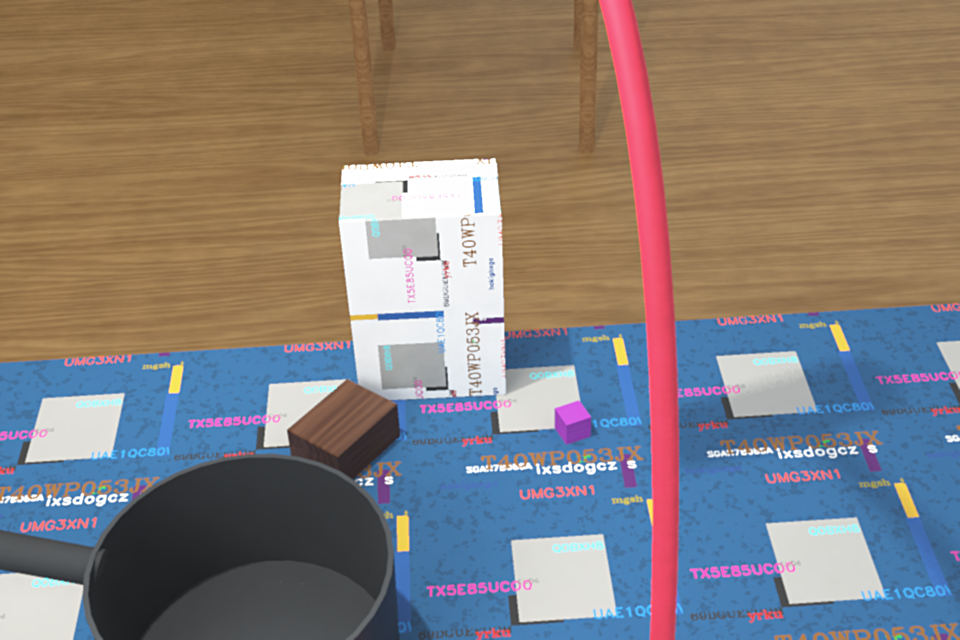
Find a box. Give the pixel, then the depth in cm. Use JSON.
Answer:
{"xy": [425, 277], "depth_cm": 91.2}

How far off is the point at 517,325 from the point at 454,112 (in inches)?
24.58

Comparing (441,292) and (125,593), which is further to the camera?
(441,292)

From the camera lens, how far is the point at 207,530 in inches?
32.82

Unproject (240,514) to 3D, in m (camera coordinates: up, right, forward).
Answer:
(-0.120, -0.148, 0.835)

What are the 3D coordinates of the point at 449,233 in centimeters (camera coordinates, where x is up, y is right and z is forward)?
(5.7, -2.0, 88.9)

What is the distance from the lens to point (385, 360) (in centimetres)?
95.7

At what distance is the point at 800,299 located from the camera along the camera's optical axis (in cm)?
204.0

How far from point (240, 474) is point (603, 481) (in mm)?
249

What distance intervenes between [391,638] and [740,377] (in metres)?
0.361

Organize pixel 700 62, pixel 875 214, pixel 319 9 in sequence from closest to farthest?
pixel 875 214
pixel 700 62
pixel 319 9

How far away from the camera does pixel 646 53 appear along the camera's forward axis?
2639 millimetres

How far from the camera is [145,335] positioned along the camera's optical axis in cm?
202.1

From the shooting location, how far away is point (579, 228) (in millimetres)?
2197

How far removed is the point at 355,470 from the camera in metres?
0.920

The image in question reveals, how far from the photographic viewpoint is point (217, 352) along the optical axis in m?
1.030

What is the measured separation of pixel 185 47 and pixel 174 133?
1.078 ft

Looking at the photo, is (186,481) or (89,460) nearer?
(186,481)
